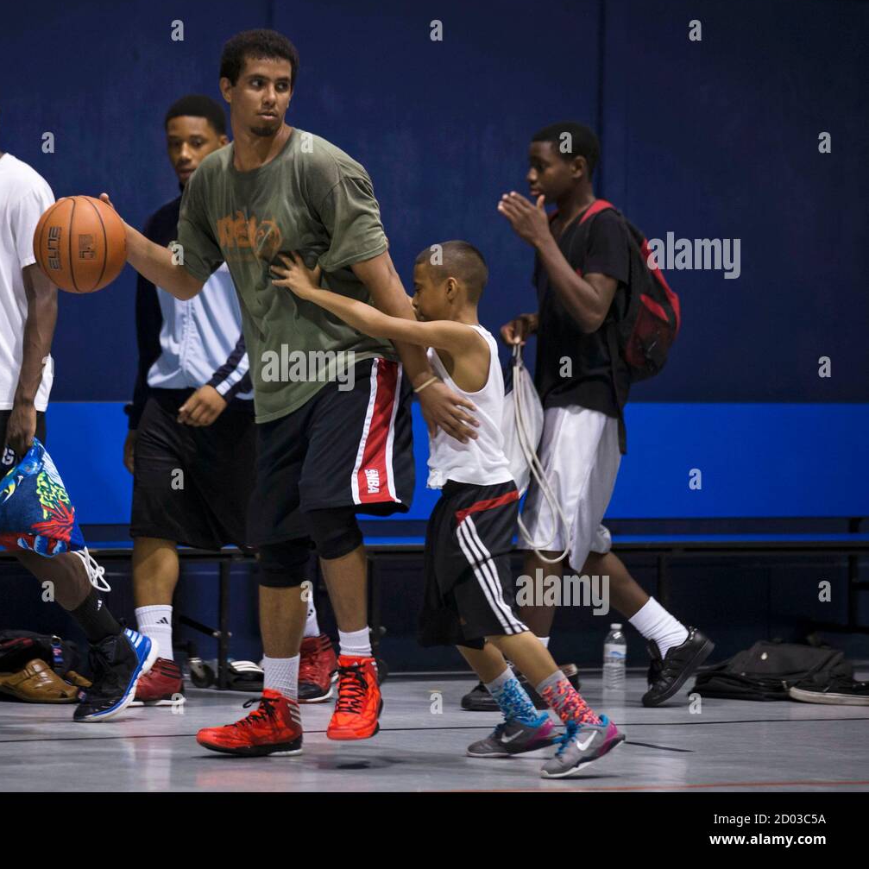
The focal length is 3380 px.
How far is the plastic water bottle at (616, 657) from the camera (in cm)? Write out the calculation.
Edges: (616, 622), (613, 691)
Actual span ≈ 27.8 cm
Apparent span = √((616 - 613)² + (691 - 622)²) = 69 px
Distance from the camera = focal length × actual span / apparent span = 3380 × 27.8 / 69 = 1361.8 cm
